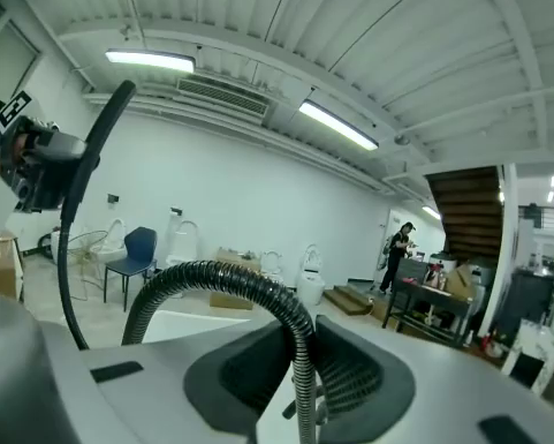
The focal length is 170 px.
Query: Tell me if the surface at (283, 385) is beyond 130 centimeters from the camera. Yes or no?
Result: No.
